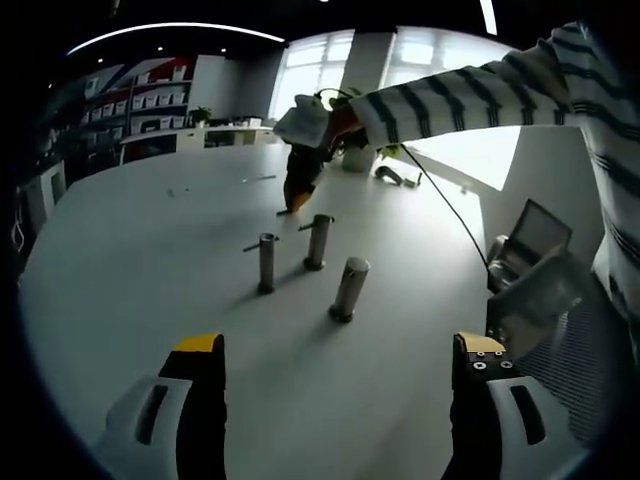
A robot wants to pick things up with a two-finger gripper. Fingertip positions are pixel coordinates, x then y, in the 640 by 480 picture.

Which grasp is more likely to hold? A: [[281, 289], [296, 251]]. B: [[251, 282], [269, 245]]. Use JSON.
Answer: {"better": "B", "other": "slips"}

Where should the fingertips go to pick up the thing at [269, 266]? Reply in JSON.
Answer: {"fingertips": [[229, 259], [295, 266]]}

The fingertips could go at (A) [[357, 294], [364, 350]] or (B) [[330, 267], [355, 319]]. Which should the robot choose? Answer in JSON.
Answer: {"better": "B", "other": "finger_hits_object"}

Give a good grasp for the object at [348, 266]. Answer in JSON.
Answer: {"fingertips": [[327, 282], [370, 297]]}

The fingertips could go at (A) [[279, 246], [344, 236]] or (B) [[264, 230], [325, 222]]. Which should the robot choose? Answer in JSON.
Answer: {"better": "A", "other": "misses"}

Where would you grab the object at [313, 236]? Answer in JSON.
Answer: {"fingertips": [[295, 232], [341, 249]]}

